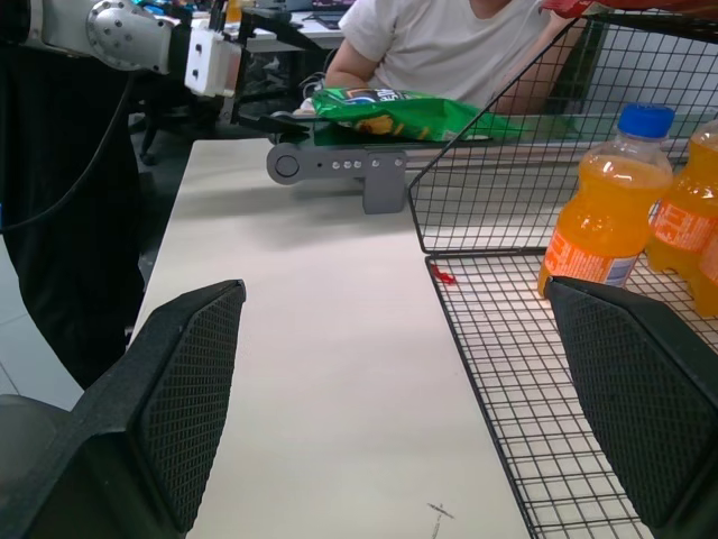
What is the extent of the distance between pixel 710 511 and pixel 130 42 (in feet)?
1.508

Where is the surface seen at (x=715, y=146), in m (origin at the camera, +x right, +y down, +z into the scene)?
(0.274, -0.091, 0.329)

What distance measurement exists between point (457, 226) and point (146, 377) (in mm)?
422

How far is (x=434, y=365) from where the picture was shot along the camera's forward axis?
1.009ft

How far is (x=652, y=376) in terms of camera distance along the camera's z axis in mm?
68

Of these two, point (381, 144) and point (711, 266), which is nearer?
point (711, 266)

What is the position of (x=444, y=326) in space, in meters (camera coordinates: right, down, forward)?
(0.071, 0.045, 0.339)

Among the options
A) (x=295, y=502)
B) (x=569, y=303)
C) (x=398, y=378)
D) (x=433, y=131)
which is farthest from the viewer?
(x=433, y=131)

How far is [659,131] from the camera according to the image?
276 millimetres

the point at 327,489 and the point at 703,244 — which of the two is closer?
the point at 327,489

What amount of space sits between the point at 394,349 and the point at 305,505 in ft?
0.409

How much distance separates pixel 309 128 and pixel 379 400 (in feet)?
0.990

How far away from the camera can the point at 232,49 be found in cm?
36.6

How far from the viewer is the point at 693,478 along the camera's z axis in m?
0.061

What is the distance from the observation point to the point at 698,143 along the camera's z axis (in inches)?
13.35

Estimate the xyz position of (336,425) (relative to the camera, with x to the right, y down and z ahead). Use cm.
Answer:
(-1.0, 9.6, 26.8)

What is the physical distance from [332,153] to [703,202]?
1.038 ft

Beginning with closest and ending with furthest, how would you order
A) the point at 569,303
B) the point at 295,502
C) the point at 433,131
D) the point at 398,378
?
the point at 569,303 → the point at 295,502 → the point at 398,378 → the point at 433,131

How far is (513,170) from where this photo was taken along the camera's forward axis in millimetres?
500

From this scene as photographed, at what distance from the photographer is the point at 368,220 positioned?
46.8cm

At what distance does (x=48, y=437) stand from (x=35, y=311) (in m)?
0.605

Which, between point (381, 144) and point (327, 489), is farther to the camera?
point (381, 144)

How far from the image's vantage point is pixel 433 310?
35.4 centimetres
